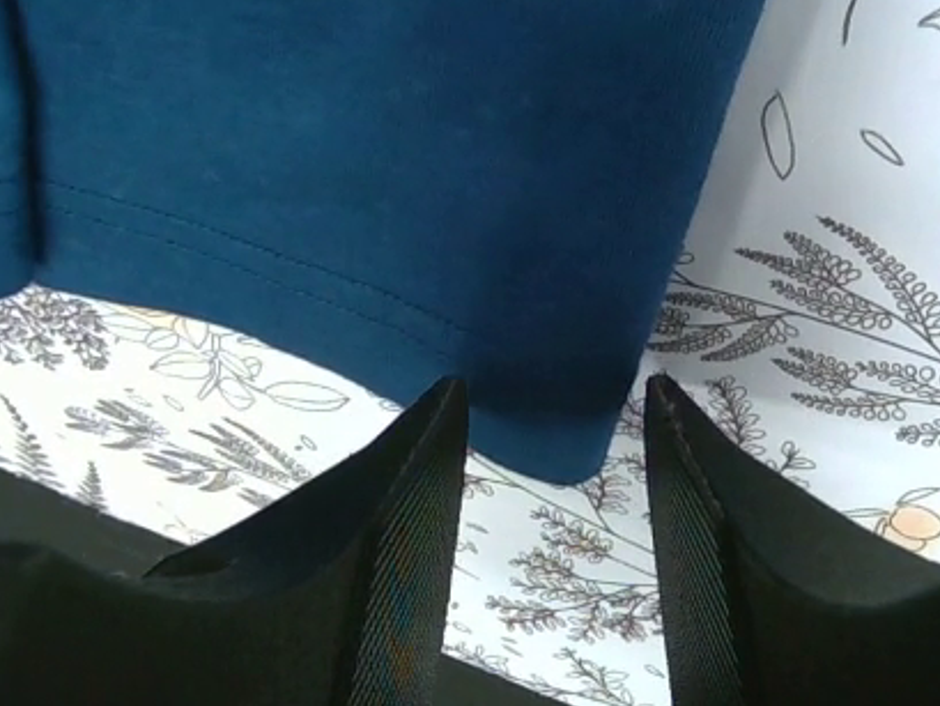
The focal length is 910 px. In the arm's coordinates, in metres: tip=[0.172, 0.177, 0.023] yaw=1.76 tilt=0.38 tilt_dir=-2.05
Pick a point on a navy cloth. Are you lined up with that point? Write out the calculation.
Navy cloth: pixel (322, 37)
Where the gripper would land: (562, 375)
Error right in the picture ≈ -0.037 m
Error up in the picture ≈ 0.055 m
Picture right, in the arm's axes = (cos(yaw), sin(yaw)) = (cos(1.76), sin(1.76)) = (-0.188, 0.982)
Picture up, in the arm's axes = (-sin(yaw), cos(yaw)) = (-0.982, -0.188)
Move = error right × picture right + error up × picture up = -0.037 × (-0.188, 0.982) + 0.055 × (-0.982, -0.188) = (-0.047, -0.047) m
Goal = tip + move = (0.172, 0.177) + (-0.047, -0.047) = (0.125, 0.130) m
Length of the move = √((-0.047)² + (-0.047)²) = 0.066 m
Lined up (within 0.02 m)? 0.066 ≥ 0.02, so no
